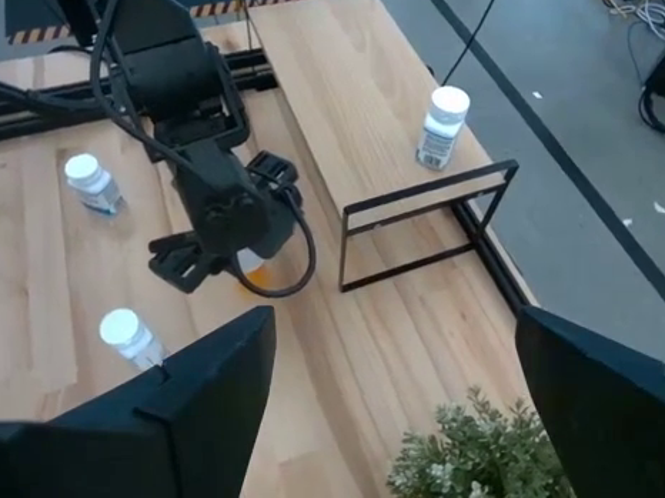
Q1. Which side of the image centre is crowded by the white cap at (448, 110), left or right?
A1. right

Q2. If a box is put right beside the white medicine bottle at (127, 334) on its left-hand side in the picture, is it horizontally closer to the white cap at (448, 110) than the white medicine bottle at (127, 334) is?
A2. no

